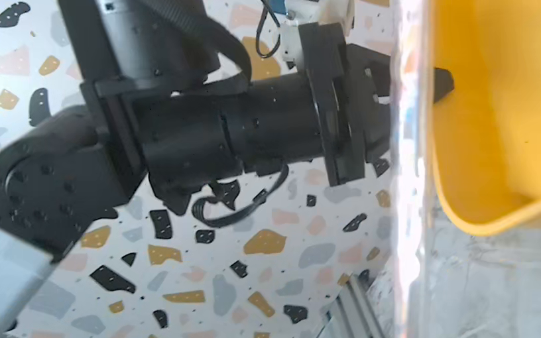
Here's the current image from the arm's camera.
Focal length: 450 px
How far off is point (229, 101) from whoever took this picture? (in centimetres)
Close to 28.2 cm.
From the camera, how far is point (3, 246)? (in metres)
That's 0.286 m.
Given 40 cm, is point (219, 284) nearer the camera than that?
no
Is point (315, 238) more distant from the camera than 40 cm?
yes
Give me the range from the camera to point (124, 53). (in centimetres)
26.3 cm, roughly.
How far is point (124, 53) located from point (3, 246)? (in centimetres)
Roughly 11.5 cm in a straight line.
